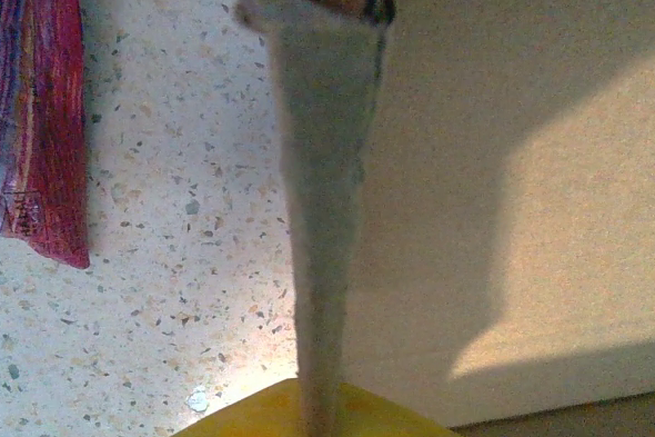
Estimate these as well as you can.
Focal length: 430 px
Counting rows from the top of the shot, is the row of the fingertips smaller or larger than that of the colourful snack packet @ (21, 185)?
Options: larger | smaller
larger
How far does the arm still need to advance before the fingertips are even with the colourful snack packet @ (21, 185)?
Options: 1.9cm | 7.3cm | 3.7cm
3.7cm
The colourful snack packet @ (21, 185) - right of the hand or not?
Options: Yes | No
No
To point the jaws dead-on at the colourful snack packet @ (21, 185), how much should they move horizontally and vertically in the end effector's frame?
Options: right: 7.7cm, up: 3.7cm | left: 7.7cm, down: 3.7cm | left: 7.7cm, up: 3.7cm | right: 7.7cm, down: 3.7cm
left: 7.7cm, up: 3.7cm
